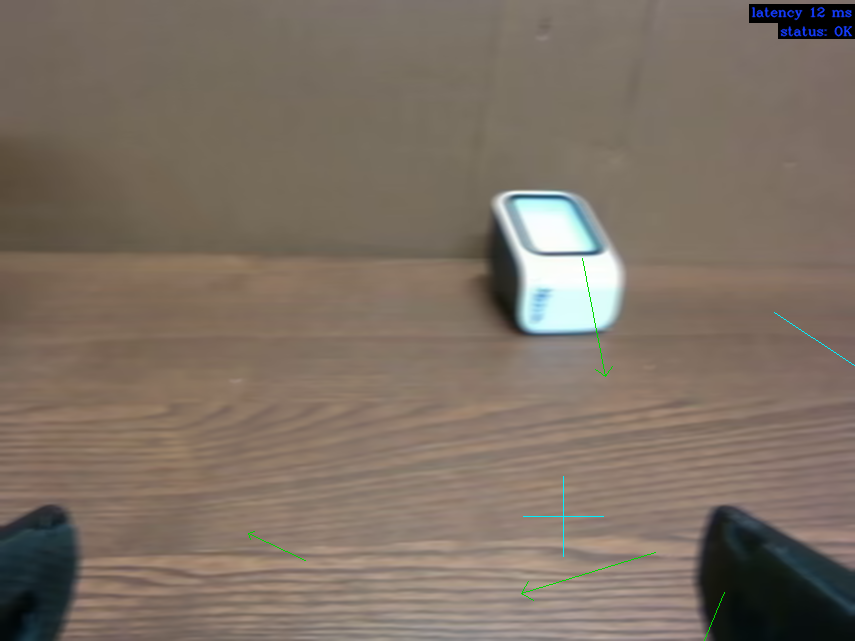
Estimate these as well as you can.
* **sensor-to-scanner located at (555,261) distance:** 48.5 cm
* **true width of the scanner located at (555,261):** 11.1 cm
